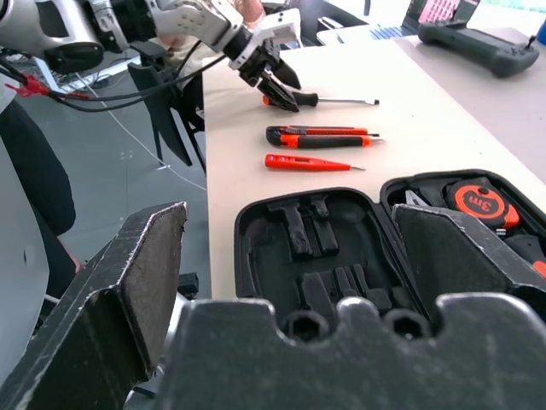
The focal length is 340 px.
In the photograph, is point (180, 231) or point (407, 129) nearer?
point (180, 231)

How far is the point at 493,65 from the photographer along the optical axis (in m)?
0.537

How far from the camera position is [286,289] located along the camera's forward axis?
0.985ft

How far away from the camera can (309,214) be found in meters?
0.350

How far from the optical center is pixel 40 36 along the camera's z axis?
34.2 centimetres

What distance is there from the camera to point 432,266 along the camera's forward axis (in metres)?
0.082

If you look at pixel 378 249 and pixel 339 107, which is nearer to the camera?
pixel 378 249

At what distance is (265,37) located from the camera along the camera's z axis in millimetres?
454

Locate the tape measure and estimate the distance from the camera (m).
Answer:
[480, 202], 0.328 m

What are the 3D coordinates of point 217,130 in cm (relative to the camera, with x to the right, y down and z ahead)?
(-7.6, -10.5, 49.4)

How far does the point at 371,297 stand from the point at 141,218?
0.234 meters

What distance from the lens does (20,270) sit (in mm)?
257

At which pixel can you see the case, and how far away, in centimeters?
(281, 256), 32.4 centimeters

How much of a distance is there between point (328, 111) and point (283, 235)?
0.252m

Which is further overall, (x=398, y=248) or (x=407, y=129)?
(x=407, y=129)

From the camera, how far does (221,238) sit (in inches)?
13.97

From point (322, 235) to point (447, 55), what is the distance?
19.95 inches

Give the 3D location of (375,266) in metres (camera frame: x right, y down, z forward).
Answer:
(0.093, 0.056, 0.300)

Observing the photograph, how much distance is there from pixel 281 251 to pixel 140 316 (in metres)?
0.267
